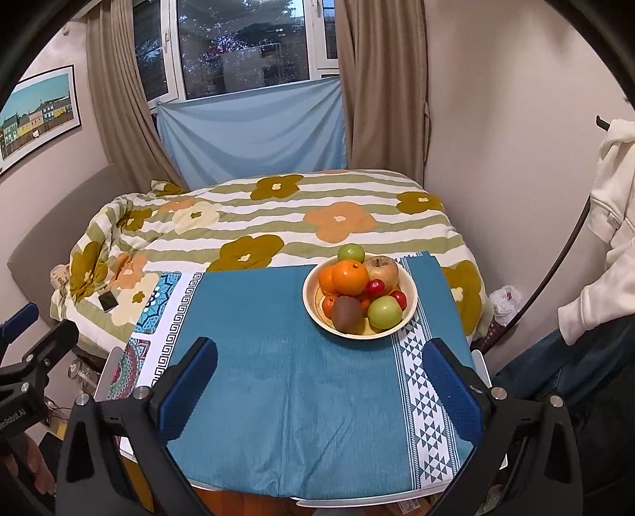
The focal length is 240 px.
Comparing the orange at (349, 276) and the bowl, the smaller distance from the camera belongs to the orange.
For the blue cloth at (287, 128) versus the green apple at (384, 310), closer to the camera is the green apple.
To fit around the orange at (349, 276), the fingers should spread 6 centimeters.
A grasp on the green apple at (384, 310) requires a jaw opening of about 5 centimeters.
